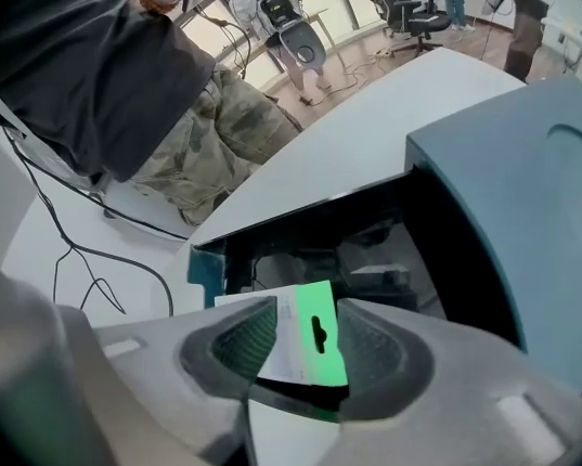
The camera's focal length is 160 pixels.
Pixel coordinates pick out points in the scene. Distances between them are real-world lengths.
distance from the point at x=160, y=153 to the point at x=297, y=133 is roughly 291 mm
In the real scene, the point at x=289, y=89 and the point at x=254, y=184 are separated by 2382 mm, point to point.
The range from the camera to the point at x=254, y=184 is 220 mm.
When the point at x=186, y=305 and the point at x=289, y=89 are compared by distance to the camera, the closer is the point at x=186, y=305.
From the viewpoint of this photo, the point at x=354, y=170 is 144 mm away.
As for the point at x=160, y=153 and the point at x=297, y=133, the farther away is the point at x=297, y=133.
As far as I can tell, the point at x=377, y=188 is 97 mm from the camera.
